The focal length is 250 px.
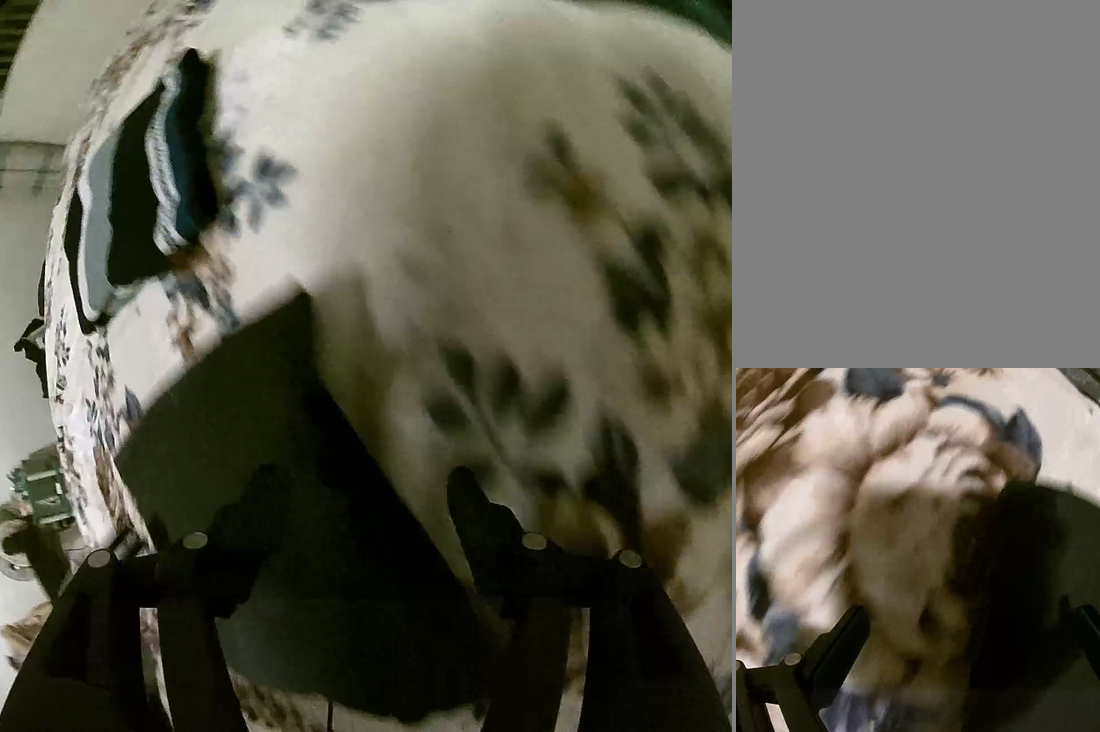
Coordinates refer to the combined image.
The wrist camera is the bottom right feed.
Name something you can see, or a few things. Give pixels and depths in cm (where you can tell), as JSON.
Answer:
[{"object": "small dark garment", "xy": [1098, 542]}, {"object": "flower-patterned bed cover", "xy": [808, 461], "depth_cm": 13.4}]

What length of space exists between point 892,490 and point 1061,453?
14.5 cm

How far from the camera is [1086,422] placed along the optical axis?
18.0 centimetres

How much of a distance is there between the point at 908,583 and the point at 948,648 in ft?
0.154

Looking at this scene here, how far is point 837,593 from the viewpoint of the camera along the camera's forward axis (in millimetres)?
134

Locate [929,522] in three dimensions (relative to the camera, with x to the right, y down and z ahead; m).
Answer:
(0.007, -0.016, 0.149)

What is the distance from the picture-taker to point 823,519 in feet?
0.442

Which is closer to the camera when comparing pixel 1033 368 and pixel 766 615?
pixel 766 615

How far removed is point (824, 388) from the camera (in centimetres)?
13.7

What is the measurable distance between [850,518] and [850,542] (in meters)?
0.014

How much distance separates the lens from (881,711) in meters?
0.129

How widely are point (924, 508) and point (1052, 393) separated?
17.2 centimetres

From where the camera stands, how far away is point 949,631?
145 mm

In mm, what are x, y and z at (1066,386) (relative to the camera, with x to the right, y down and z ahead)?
(143, -169, 179)

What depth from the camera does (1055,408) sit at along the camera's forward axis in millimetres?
174

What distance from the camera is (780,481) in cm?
13.0
